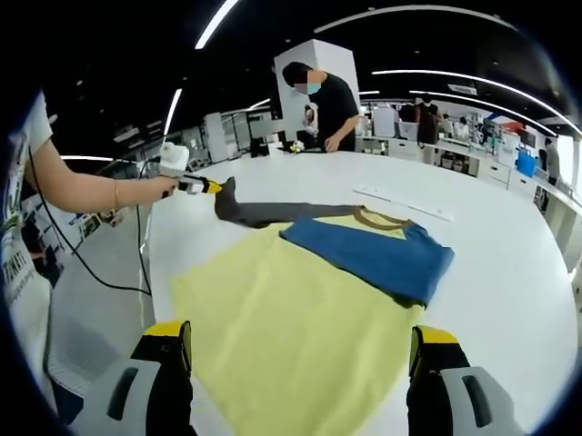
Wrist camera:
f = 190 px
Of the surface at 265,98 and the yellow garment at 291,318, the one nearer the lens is the yellow garment at 291,318.
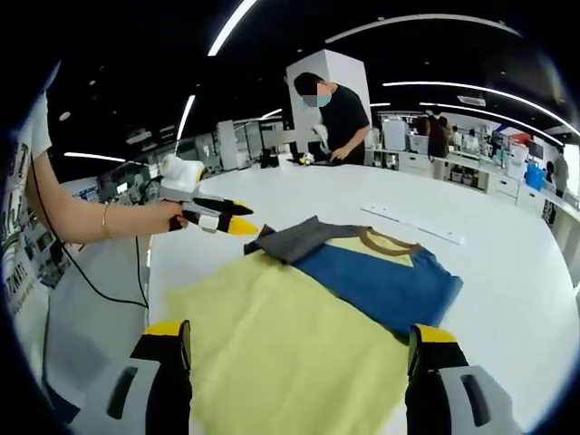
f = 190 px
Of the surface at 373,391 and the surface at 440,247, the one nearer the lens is the surface at 373,391.
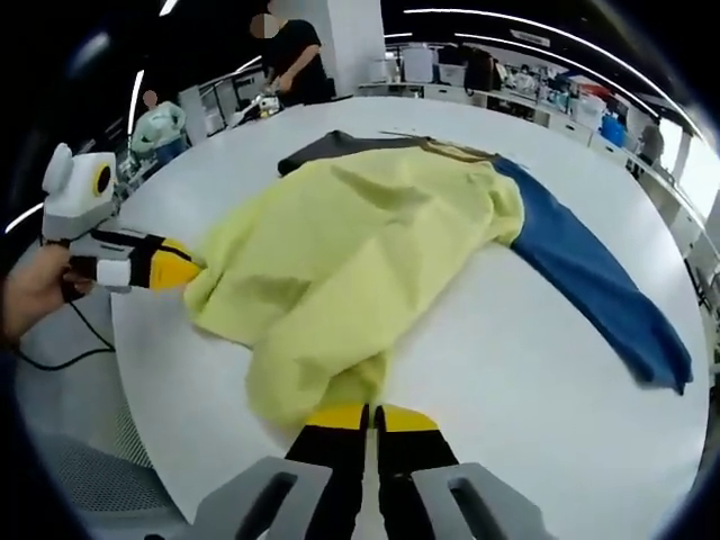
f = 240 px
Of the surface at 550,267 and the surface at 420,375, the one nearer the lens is the surface at 420,375.
